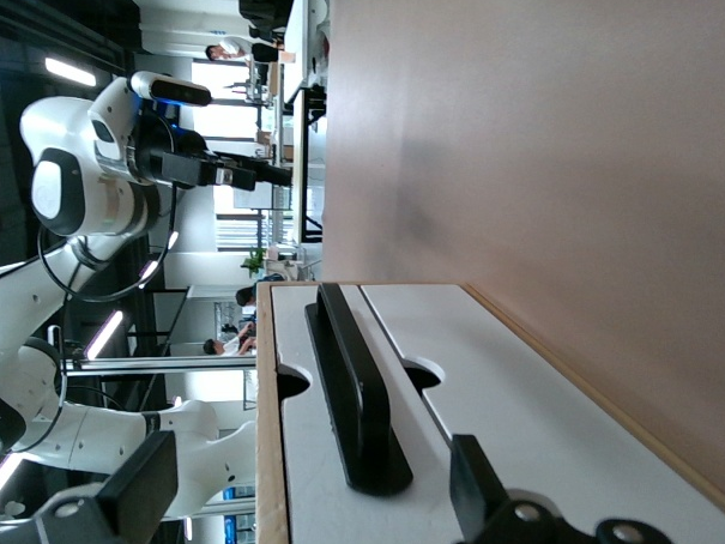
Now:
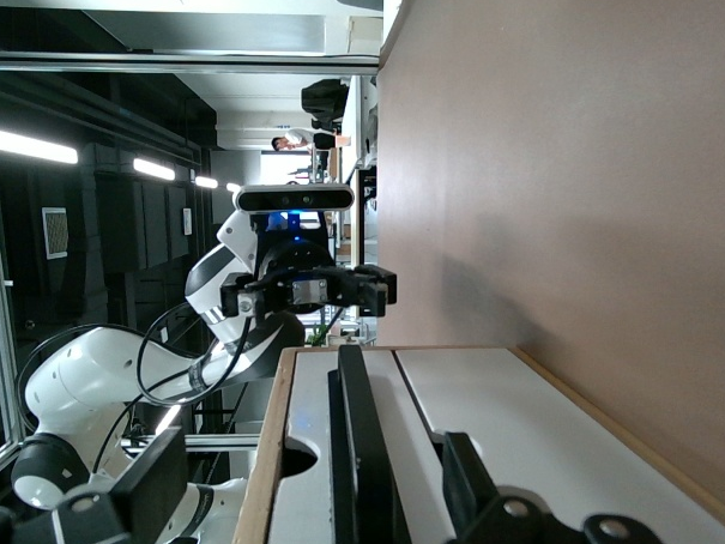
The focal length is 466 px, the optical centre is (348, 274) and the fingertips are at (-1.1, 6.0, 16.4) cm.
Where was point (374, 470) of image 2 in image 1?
[374, 391]
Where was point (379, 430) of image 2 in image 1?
[372, 359]
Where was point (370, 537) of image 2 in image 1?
[371, 442]
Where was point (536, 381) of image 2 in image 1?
[488, 318]
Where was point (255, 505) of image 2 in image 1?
[268, 420]
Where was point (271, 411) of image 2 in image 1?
[261, 342]
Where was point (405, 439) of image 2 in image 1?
[381, 364]
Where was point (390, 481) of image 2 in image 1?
[387, 400]
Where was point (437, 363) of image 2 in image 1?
[399, 298]
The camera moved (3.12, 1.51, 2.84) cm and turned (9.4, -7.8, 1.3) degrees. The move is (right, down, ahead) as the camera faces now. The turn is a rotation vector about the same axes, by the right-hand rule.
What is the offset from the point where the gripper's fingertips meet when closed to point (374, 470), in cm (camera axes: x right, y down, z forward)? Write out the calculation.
Same point in image 1: (374, 391)
Lens distortion: small
Corrected for the turn = (374, 391) rotated by (-9.4, 7.8, -1.3) degrees = (446, 478)
Disparity in x = 446 - 374 = 72 px
Pixels from centre = 446 - 348 = 98 px
Depth = (focal length * move right - pixels from centre * move ahead) / disparity = (466 * 3.12 - 98 * 2.84) / 72 = (1453.92 - 278.32) / 72 = 1175.6 / 72 = 16.3 cm
Right of the camera = (x - centre x) * depth / focal length = (374 - 348) * 16.3 / 466 = 0.9 cm
Down from the camera = (y - centre y) * depth / focal length = (470 - 274) * 16.3 / 466 = 6.9 cm
From the fingertips = (right, down, depth) - fingertips = (0.9, 6.9, 16.3) - (-1.1, 6.0, 16.4) = (2.0, 0.9, -0.1) cm
Would closing now pinch that exact spot? yes
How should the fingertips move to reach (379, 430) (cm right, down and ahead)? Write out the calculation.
Same point in image 1: (372, 359)
Lens distortion: small
Corrected for the turn = (372, 359) rotated by (-9.4, 7.8, -1.3) degrees = (442, 442)
Disparity in x = 442 - 379 = 63 px
Pixels from centre = 442 - 348 = 94 px
Depth = (focal length * move right - pixels from centre * move ahead) / disparity = (466 * 3.12 - 94 * 2.84) / 63 = (1453.92 - 266.96) / 63 = 1186.96 / 63 = 18.8 cm
Right of the camera = (x - centre x) * depth / focal length = (379 - 348) * 18.8 / 466 = 1.3 cm
Down from the camera = (y - centre y) * depth / focal length = (430 - 274) * 18.8 / 466 = 6.3 cm
From the fingertips = (right, down, depth) - fingertips = (1.3, 6.3, 18.8) - (-1.1, 6.0, 16.4) = (2.4, 0.3, 2.4) cm
Would closing now pinch that exact spot? no
